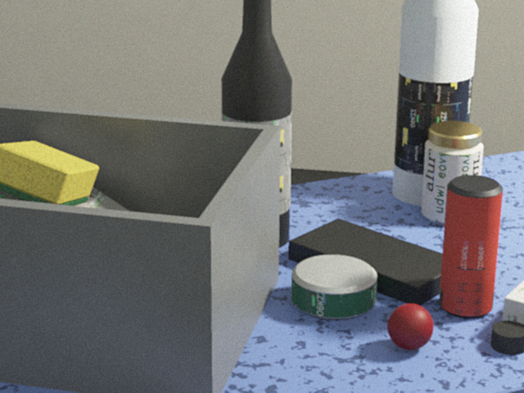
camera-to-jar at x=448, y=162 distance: 136.9 cm
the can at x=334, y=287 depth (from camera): 117.1 cm
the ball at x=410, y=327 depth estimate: 110.6 cm
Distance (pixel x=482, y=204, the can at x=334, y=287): 16.3 cm
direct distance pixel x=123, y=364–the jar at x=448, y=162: 50.3 cm
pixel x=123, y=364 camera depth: 103.4 cm
